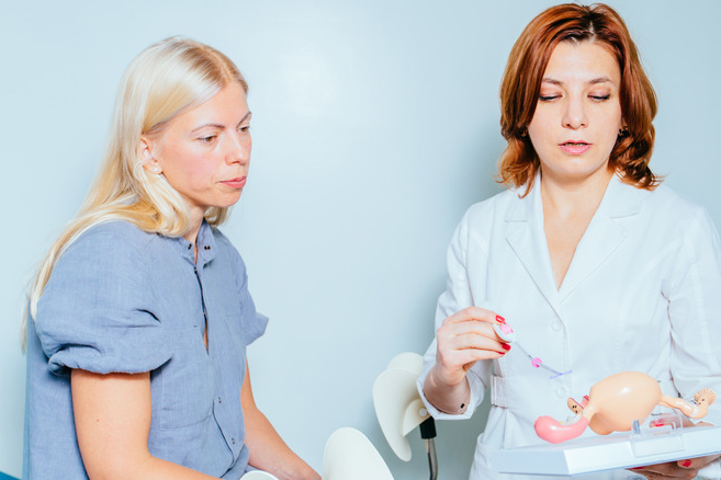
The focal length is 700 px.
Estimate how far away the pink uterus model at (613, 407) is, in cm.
100.1
